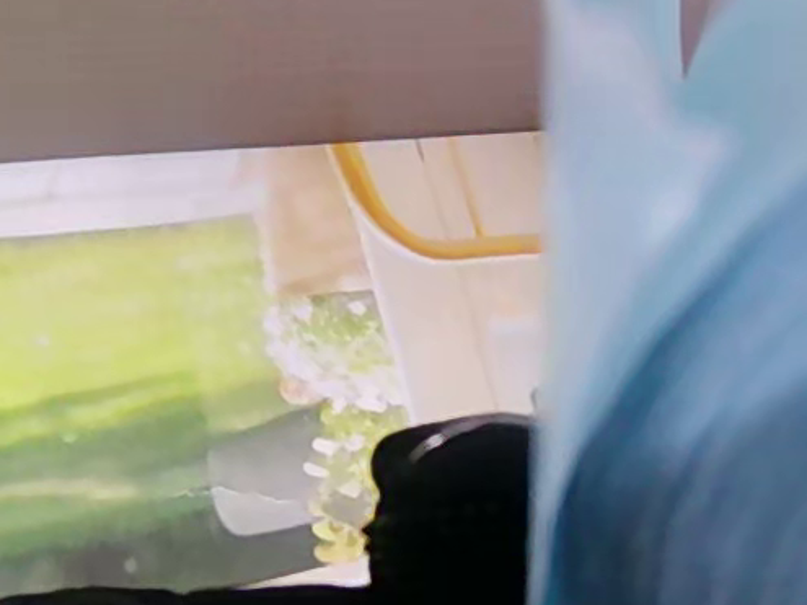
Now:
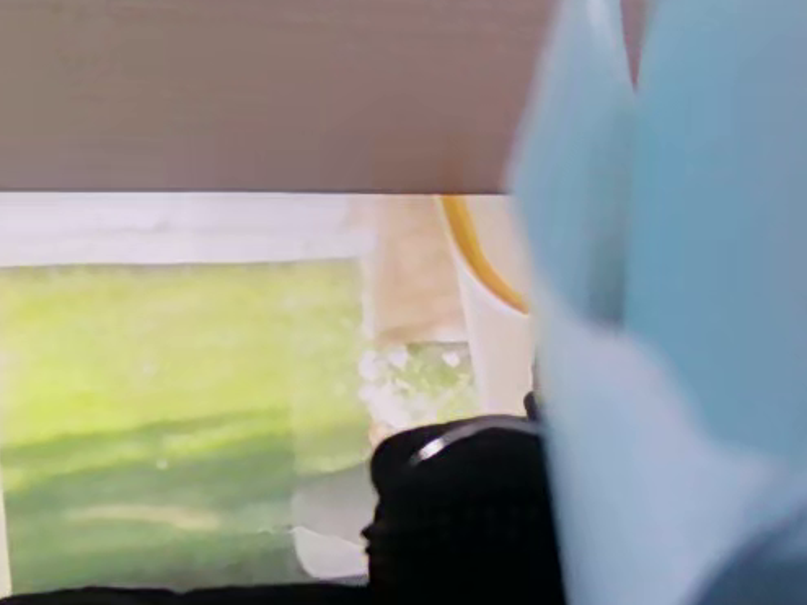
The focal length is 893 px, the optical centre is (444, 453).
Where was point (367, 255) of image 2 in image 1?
[261, 210]
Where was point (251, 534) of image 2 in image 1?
[169, 498]
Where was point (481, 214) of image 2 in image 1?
[375, 161]
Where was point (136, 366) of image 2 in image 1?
[32, 340]
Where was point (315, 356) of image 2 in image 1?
[217, 315]
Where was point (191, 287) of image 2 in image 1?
[82, 256]
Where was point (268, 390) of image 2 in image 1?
[171, 353]
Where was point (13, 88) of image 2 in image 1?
out of view
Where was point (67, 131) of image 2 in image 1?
out of view
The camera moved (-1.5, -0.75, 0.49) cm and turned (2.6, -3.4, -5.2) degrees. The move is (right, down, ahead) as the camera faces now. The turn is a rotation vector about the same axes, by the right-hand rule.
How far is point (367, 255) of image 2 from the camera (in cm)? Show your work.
Match in image 1: (261, 210)
Lens distortion: small
With the camera's turn undone = (261, 210) rotated by (-2.6, 3.4, 5.2) degrees = (338, 242)
Parallax in x = 338 - 367 = -29 px
Pixels from centre = 338 - 444 = -106 px
Depth = (focal length * move right - pixels from centre * move ahead) / parallax = (893 * (-1.5) - (-106) * 0.49) / (-29) = (-1339.5 - (-51.94)) / (-29) = -1287.56 / (-29) = 44.4 cm
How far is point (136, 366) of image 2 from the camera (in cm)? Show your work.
Match in image 1: (32, 340)
Lens distortion: small
With the camera's turn undone = (32, 340) rotated by (-2.6, 3.4, 5.2) degrees = (106, 350)
Parallax in x = 106 - 136 = -30 px
Pixels from centre = 106 - 444 = -338 px
Depth = (focal length * move right - pixels from centre * move ahead) / parallax = (893 * (-1.5) - (-338) * 0.49) / (-30) = (-1339.5 - (-165.62)) / (-30) = -1173.88 / (-30) = 39.1 cm
